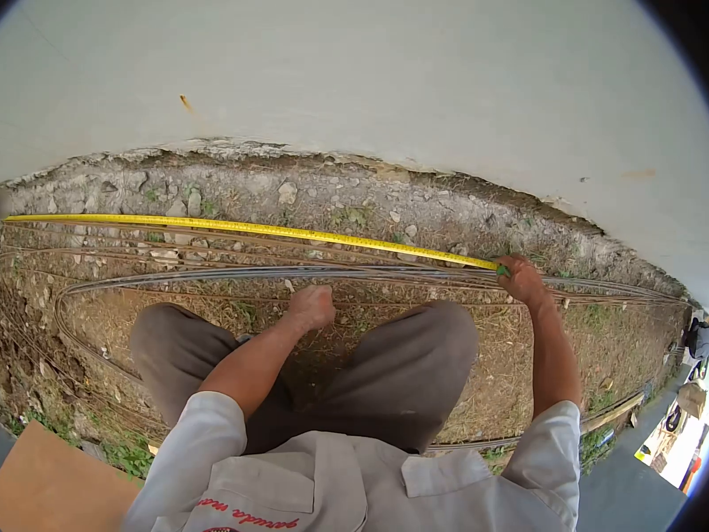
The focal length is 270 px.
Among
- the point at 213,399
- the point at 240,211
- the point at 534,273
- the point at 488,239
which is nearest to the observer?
the point at 213,399

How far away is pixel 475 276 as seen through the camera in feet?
2.40

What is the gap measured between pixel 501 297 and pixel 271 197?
73.2 cm

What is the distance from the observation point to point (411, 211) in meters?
0.70

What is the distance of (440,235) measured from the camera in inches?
28.27

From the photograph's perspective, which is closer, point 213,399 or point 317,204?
point 213,399

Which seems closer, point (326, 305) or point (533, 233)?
point (326, 305)

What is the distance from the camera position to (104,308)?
0.60m

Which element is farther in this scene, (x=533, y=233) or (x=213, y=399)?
(x=533, y=233)

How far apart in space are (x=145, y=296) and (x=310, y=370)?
1.739ft

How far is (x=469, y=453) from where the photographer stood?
0.24 metres

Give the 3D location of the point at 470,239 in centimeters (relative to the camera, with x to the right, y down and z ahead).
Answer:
(33.6, -7.8, 73.6)

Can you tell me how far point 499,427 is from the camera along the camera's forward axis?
31.11 inches

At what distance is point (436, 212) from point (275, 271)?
44.8 centimetres

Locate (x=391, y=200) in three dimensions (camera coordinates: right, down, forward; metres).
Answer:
(0.097, -0.169, 0.687)

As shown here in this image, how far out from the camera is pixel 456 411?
2.512 feet

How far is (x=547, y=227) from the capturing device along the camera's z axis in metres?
0.75

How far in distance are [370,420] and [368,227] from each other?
0.47 metres

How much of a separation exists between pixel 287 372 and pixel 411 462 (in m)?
0.52

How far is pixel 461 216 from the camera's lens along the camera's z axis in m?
0.72

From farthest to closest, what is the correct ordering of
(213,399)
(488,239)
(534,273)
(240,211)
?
(488,239) > (240,211) > (534,273) > (213,399)

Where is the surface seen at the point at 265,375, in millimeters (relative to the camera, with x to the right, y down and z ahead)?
(-127, 159, 360)

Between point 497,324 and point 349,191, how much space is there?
0.61 meters
